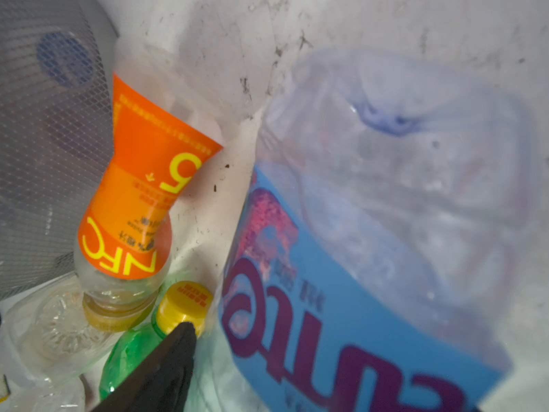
Input: in the picture how much farther away the spot at pixel column 237, row 37 is than the spot at pixel column 457, row 203
Output: By about 1.1 inches.
Input: Which one is more in the foreground, the spot at pixel column 47, row 127 or the spot at pixel column 21, row 311?
Output: Going with the spot at pixel column 47, row 127.
Input: Say the depth of the spot at pixel column 301, row 118.
Output: Approximately 4.3 inches.
Input: How far does the spot at pixel column 452, row 249 lie from the point of view of this shot?
Output: 3.6 inches from the camera.
Input: Distance of the spot at pixel column 47, row 351 from the lens?
Output: 5.8 inches from the camera.
